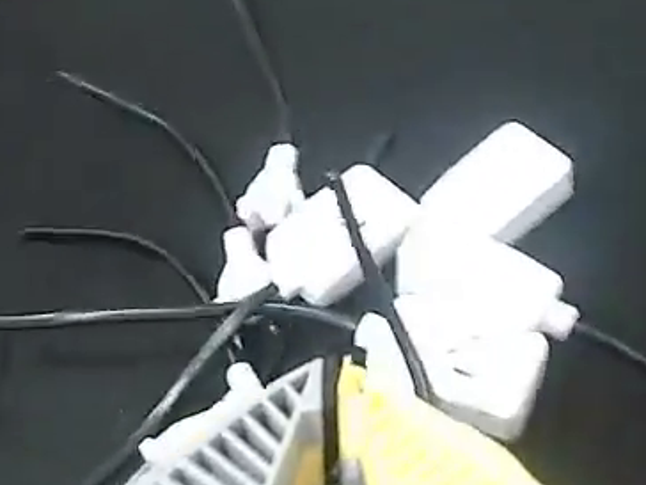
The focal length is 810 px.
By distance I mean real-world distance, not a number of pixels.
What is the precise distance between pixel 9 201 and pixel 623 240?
0.242m

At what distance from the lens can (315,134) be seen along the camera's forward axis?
13.27 inches

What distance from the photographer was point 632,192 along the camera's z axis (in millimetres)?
291

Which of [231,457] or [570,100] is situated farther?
[570,100]

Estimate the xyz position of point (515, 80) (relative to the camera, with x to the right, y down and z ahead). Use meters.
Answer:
(0.082, -0.069, 0.338)

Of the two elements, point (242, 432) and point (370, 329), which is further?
point (370, 329)

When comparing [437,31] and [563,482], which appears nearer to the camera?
[563,482]

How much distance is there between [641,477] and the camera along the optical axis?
0.227m

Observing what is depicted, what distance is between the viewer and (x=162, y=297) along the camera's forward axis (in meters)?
0.295

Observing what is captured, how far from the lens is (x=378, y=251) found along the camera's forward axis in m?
0.271

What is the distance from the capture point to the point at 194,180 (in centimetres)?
33.1

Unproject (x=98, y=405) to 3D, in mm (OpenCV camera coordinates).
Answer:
(-74, 54, 272)

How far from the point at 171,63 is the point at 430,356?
0.211 m

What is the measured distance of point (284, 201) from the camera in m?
0.303

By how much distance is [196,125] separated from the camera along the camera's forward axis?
352 millimetres

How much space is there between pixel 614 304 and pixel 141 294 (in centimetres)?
16.6

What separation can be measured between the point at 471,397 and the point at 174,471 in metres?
0.147

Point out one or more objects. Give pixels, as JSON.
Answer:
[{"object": "black cable", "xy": [368, 265]}]
